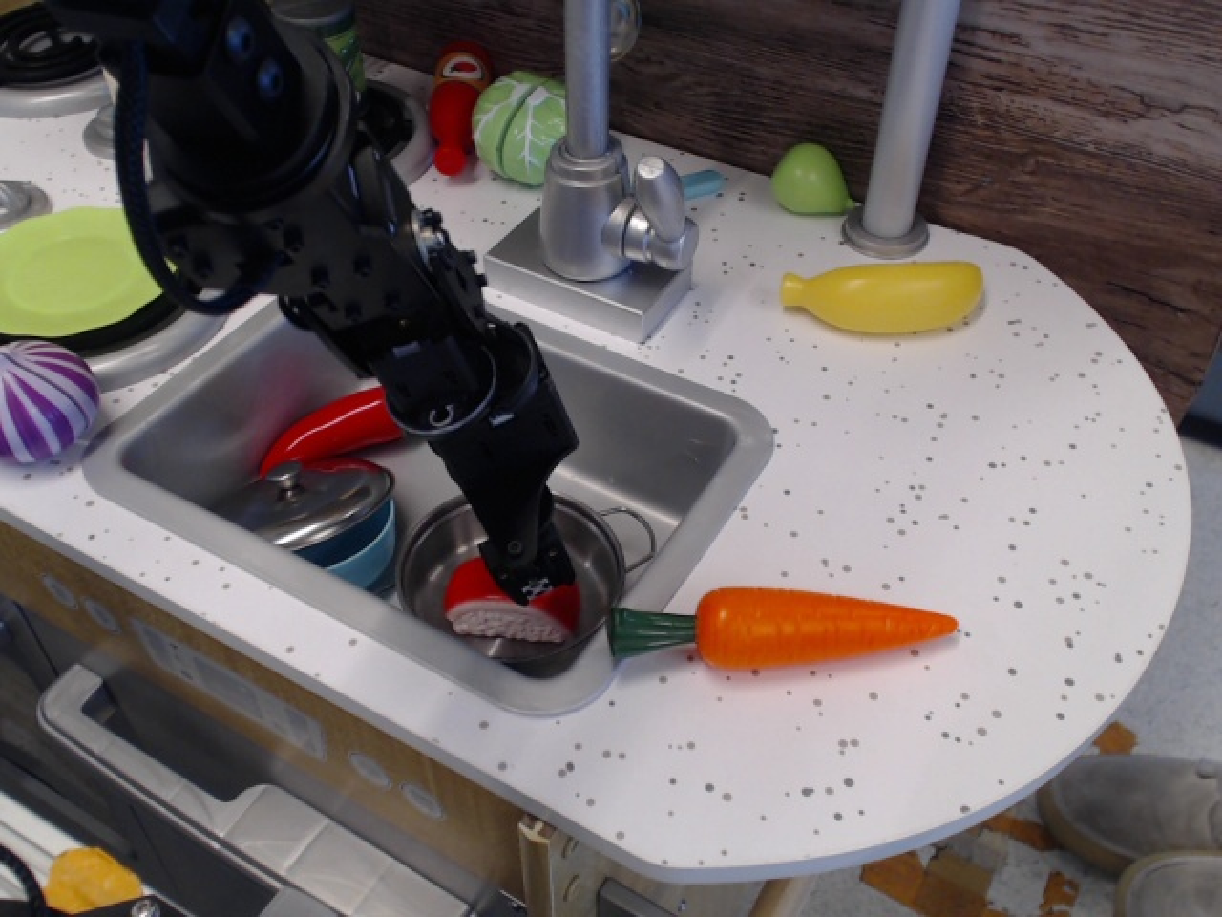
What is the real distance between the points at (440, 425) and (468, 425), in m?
0.009
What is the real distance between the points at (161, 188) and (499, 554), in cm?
19.1
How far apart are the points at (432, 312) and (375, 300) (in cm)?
3.4
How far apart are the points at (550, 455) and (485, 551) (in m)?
0.042
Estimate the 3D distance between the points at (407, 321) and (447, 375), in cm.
2.2
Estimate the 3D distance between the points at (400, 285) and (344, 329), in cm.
5.2
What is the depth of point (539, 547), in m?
0.418
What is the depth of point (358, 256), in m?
0.304
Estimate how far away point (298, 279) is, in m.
0.308
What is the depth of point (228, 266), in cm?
29.3
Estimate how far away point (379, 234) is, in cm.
29.5
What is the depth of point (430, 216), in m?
0.338
